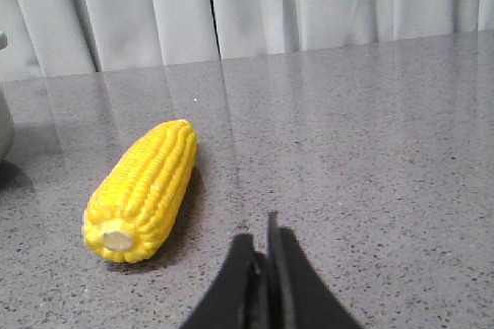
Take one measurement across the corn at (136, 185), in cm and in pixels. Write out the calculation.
Physical size ~ 4.7 cm
Endpoints: (109, 174), (180, 203)
Apparent size = sqrt((180 - 109)**2 + (203 - 174)**2) = 77 px
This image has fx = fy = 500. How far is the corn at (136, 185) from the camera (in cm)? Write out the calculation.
Distance = focal length * physical size / apparent size = 500 * 4.7 / 77 = 30.5 cm
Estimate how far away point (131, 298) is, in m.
0.270
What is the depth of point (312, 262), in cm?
27.9
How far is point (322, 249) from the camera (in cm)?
29.0
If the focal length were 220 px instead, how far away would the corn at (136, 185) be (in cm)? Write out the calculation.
Distance = focal length * physical size / apparent size = 220 * 4.7 / 77 = 13.4 cm
